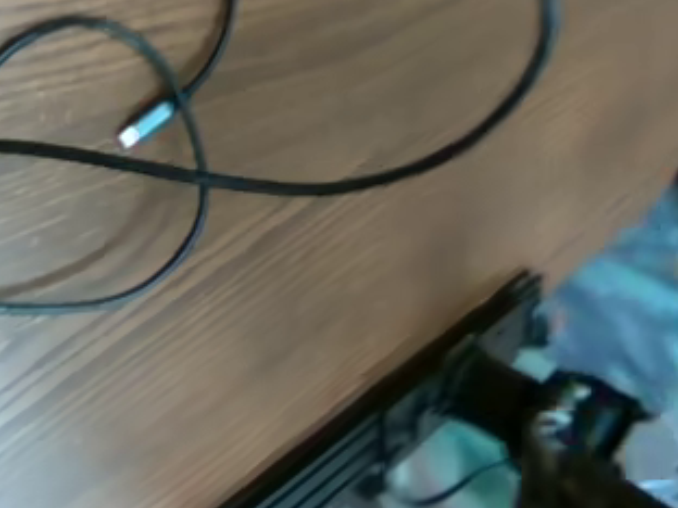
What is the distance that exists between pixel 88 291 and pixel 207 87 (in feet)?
0.400

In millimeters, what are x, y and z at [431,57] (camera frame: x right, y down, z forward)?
(63, -137, 494)

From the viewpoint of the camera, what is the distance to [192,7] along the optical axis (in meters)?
0.335

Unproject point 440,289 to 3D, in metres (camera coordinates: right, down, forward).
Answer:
(0.083, 0.029, 0.614)

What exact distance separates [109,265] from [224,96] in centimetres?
10.8

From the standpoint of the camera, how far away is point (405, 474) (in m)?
0.628

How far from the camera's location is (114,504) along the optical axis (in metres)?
0.414

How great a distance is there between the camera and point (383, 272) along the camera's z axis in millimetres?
542

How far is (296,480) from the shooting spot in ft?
1.703

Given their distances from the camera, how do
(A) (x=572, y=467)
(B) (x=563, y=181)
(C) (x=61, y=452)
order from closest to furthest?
(A) (x=572, y=467), (C) (x=61, y=452), (B) (x=563, y=181)

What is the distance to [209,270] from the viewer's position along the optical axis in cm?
40.6

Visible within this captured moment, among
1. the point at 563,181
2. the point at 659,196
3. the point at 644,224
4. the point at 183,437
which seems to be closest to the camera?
the point at 183,437

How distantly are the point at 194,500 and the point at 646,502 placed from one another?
0.434 metres

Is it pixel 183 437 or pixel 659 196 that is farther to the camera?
pixel 659 196

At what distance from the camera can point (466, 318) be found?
0.662 metres

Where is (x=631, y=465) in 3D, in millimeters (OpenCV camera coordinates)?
(188, 138, 497)

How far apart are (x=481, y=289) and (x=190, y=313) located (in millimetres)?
341

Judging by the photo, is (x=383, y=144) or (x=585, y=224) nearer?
(x=383, y=144)

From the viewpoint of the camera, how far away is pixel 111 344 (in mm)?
370

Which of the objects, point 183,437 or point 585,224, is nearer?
point 183,437

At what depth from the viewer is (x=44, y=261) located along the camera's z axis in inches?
12.70

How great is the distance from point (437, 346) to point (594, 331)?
0.680 m

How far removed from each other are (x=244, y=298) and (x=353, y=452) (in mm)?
191
